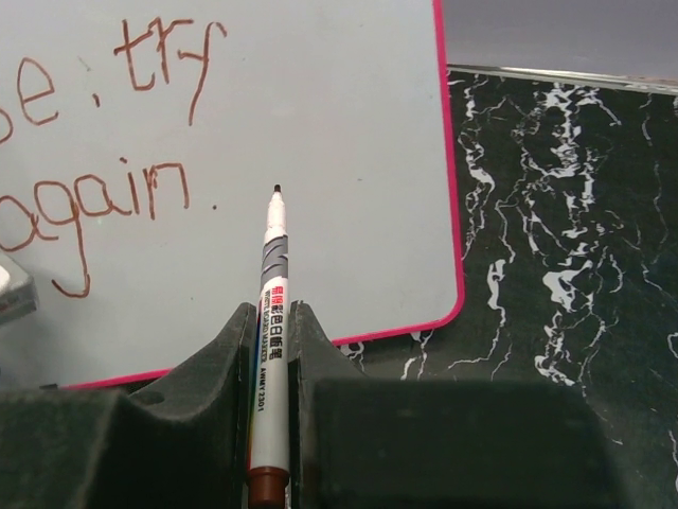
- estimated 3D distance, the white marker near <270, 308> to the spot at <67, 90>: 24.8 cm.
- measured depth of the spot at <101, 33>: 28.1 cm.
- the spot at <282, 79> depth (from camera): 30.3 cm.
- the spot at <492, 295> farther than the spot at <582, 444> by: 37.4 cm.
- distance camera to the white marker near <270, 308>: 14.1 cm.
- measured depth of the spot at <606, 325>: 38.9 cm.
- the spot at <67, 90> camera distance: 28.6 cm.
